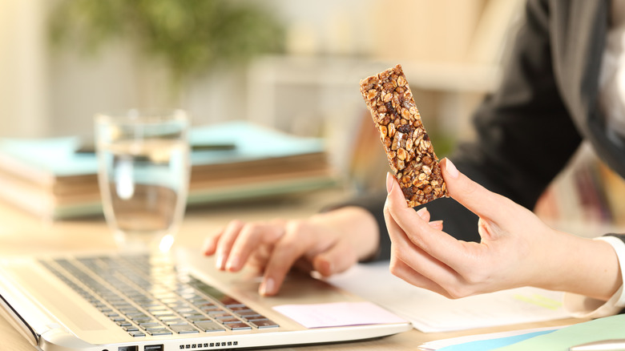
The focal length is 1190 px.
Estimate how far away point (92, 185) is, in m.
1.445
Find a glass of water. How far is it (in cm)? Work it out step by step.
Pixel: (143, 175)
Edges: (139, 110), (146, 249)
Size in the image = √((146 - 139)² + (249 - 110)²) = 139 px
Real size ≈ 14.9 cm
Distance = focal length · real size / size in the image = 1190 · 14.9 / 139 = 127.6 cm
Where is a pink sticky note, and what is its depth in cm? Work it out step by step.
Pixel: (337, 314)
Edges: (273, 308), (405, 320)
Size in the image = √((405 - 273)² + (320 - 308)²) = 133 px
Real size ≈ 10.8 cm
Distance = focal length · real size / size in the image = 1190 · 10.8 / 133 = 96.6 cm
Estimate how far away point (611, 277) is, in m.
0.977
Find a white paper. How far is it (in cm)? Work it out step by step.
Pixel: (450, 309)
Edges: (330, 280), (568, 316)
Size in the image = √((568 - 330)² + (316 - 280)²) = 241 px
Real size ≈ 21.4 cm
Distance = focal length · real size / size in the image = 1190 · 21.4 / 241 = 105.7 cm
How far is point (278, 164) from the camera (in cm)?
156.4
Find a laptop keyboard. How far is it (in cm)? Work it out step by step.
Pixel: (154, 296)
Edges: (40, 261), (276, 327)
Size in the image = √((276 - 40)² + (327 - 261)²) = 245 px
Real size ≈ 20.8 cm
Distance = focal length · real size / size in the image = 1190 · 20.8 / 245 = 101.0 cm
